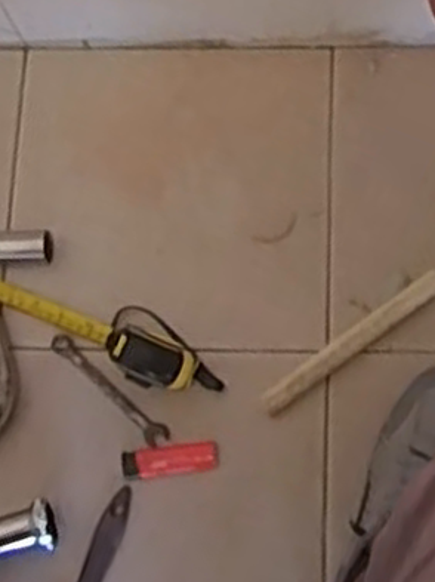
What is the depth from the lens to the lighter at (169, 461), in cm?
86.6
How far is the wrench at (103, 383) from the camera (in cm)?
89.1
